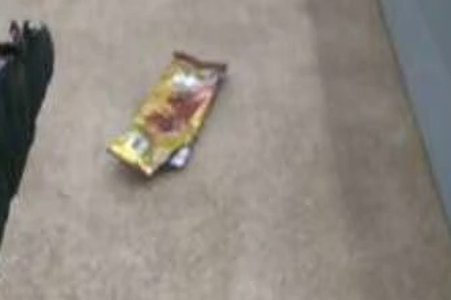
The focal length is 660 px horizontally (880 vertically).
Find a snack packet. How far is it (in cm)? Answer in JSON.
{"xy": [158, 143], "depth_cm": 74.7}
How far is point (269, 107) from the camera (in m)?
0.838
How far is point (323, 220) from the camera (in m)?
0.699
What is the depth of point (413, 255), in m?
0.674
